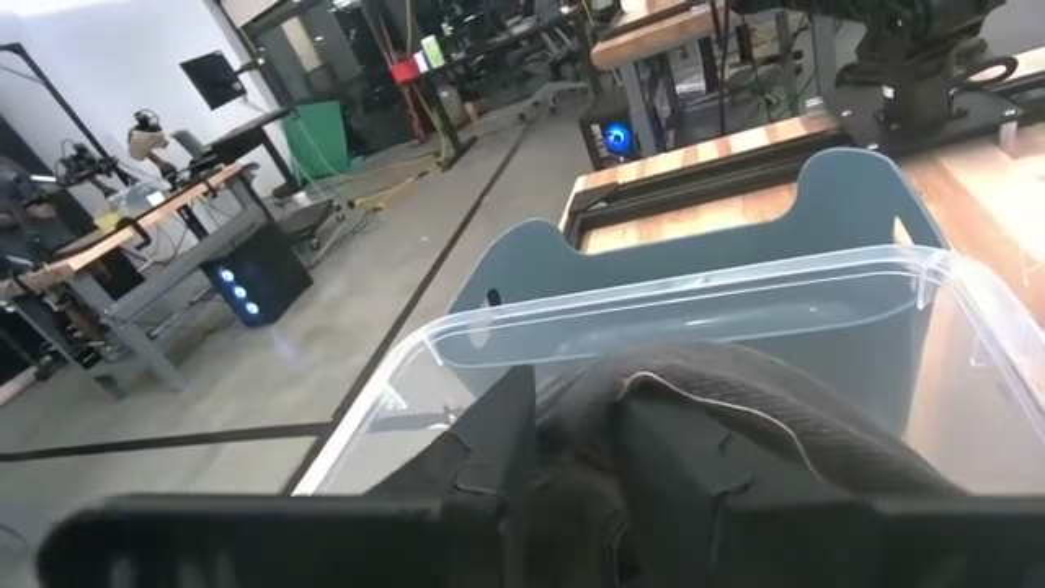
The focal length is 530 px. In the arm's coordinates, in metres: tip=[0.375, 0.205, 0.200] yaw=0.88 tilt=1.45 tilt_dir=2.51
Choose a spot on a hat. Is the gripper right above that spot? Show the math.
Hat: at (768, 428)
Where the gripper would land: (574, 391)
Offset right in the image ≈ 0.031 m
Offset up in the image ≈ -0.020 m
Image right, in the arm's axes = (cos(yaw), sin(yaw)) = (cos(0.88), sin(0.88)) = (0.637, 0.771)
Image up, in the arm's axes = (-sin(yaw), cos(yaw)) = (-0.771, 0.637)
Move = offset right × image right + offset up × image up = 0.031 × (0.637, 0.771) + (-0.020) × (-0.771, 0.637) = (0.035, 0.011) m
Target = tip + move = (0.375, 0.205) + (0.035, 0.011) = (0.410, 0.216) m
Length of the move = √(0.035² + 0.011²) = 0.037 m
Lined up (within 0.02 m)? 0.037 ≥ 0.02, so no
